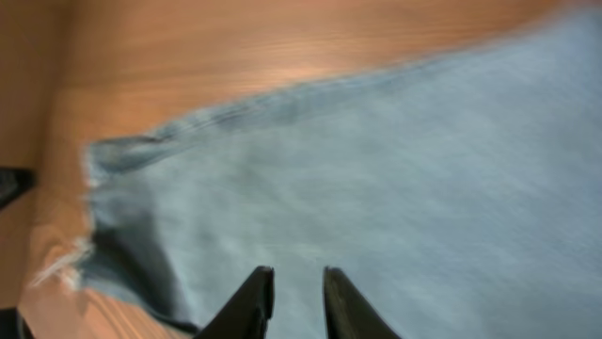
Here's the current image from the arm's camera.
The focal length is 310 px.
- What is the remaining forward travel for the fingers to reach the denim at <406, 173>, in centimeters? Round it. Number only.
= 12
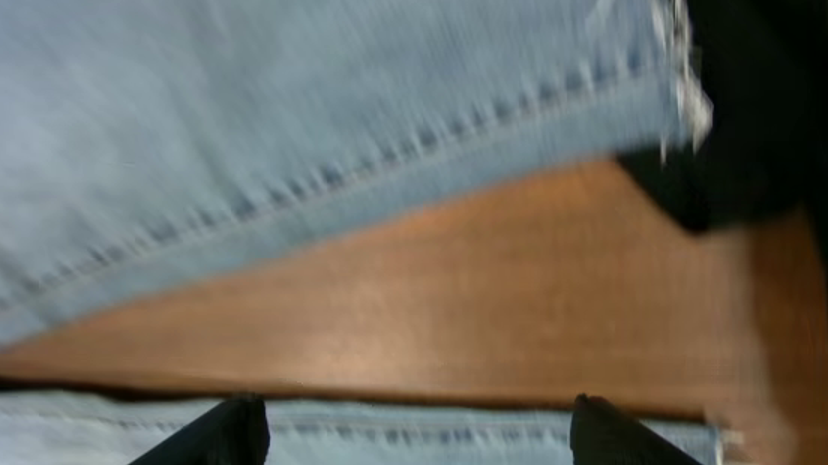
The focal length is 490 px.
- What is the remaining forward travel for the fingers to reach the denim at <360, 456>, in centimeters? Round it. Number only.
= 12
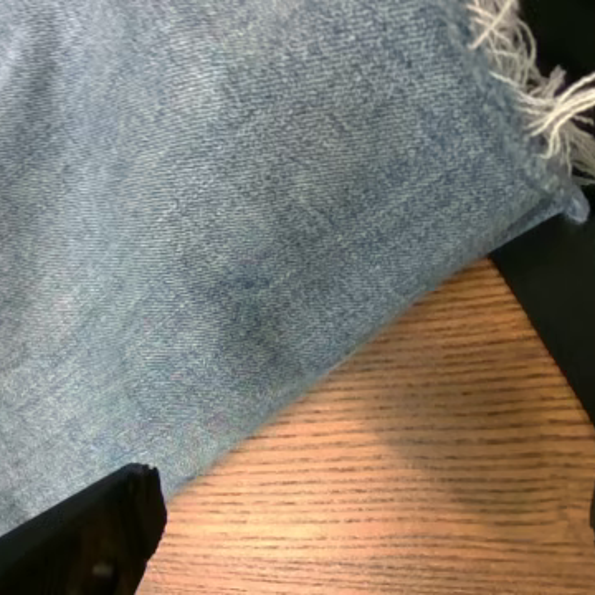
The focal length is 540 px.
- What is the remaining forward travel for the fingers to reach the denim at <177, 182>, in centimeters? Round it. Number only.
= 4
